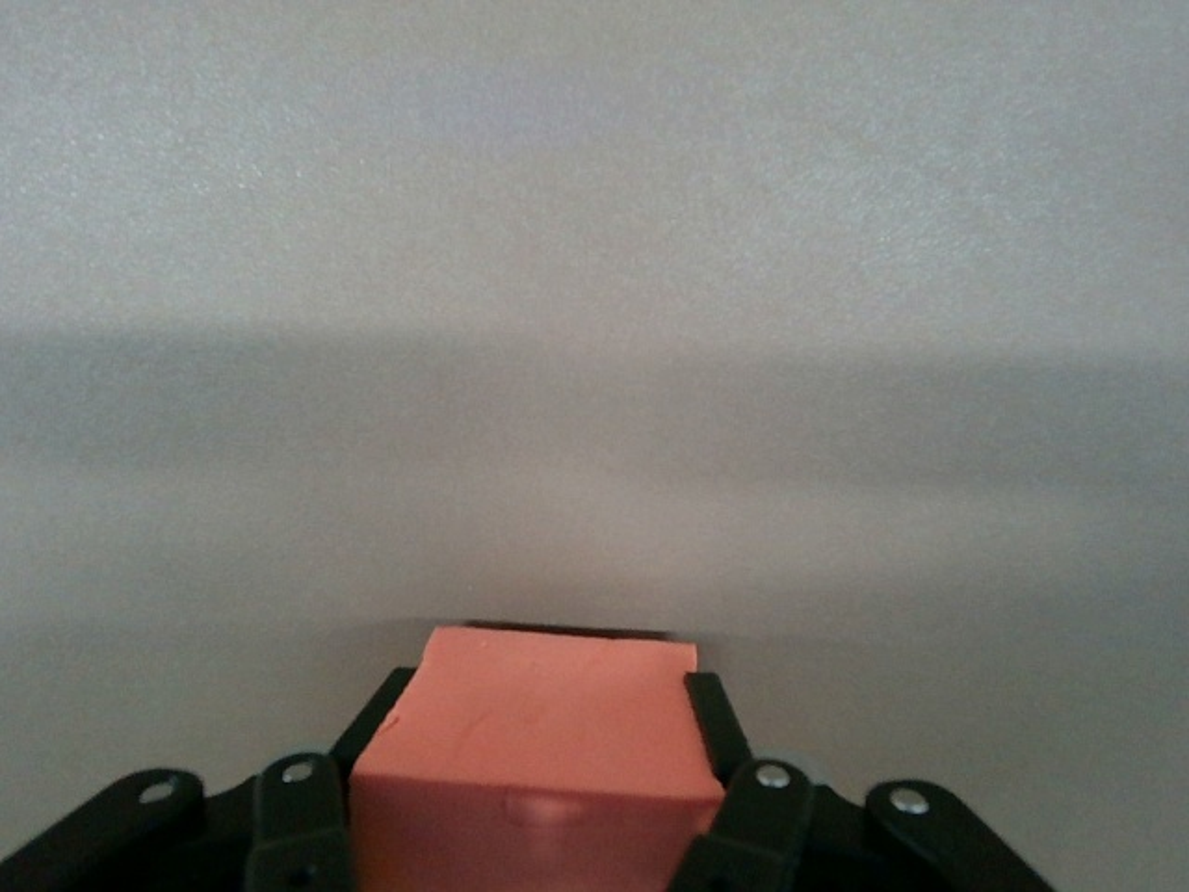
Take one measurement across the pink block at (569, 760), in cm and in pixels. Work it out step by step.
Real span ≈ 5.8 cm
Edge pixels: (359, 760), (705, 760)
Span in the image = 705 - 359 = 346 px
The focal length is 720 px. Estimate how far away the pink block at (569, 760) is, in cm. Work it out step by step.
Depth = focal length * real span / span in the image = 720 * 5.8 / 346 = 12.1 cm
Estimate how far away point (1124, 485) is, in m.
0.166
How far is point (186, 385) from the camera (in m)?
0.159
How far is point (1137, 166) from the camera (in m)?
0.151
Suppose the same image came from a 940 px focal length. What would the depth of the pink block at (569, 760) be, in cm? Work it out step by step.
Depth = focal length * real span / span in the image = 940 * 5.8 / 346 = 15.8 cm
